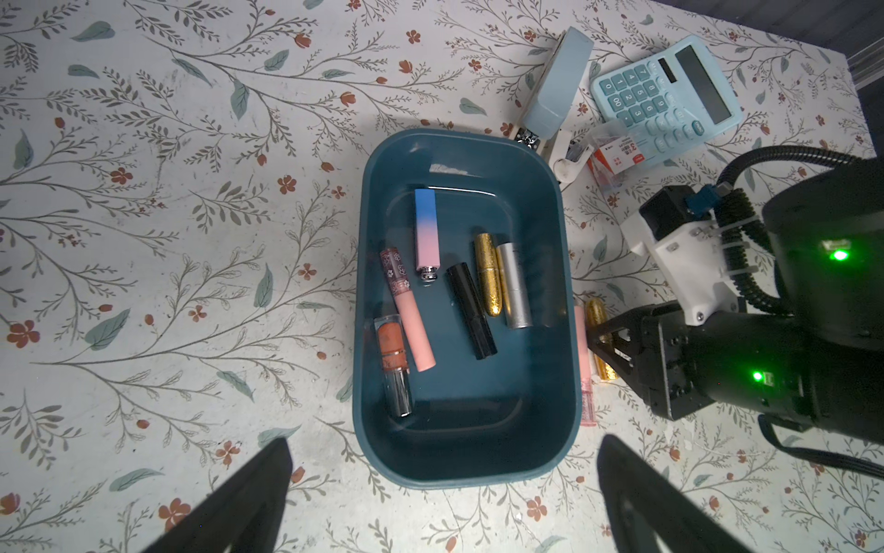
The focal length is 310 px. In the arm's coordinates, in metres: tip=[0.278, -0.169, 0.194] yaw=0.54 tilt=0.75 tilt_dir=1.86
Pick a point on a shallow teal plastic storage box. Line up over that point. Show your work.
Shallow teal plastic storage box: at (489, 429)
Spot straight below the gripper: (397, 397)
Gap right in the image: about 0.082 m
Gap up in the image: about -0.029 m
Image right, in the arm's axes = (cos(yaw), sin(yaw)) = (cos(0.54), sin(0.54)) = (0.858, 0.514)
Image up, in the arm's axes = (-sin(yaw), cos(yaw)) = (-0.514, 0.858)
Move = gap right * image right + gap up * image up = 0.082 * (0.858, 0.514) + (-0.029) * (-0.514, 0.858) = (0.085, 0.017) m
Goal = tip + move = (0.278, -0.169) + (0.085, 0.017) = (0.363, -0.152) m
Length of the move = sqrt(0.085^2 + 0.017^2) = 0.087 m
Lined up already (within 0.02 m)? 0.087 >= 0.02, so no
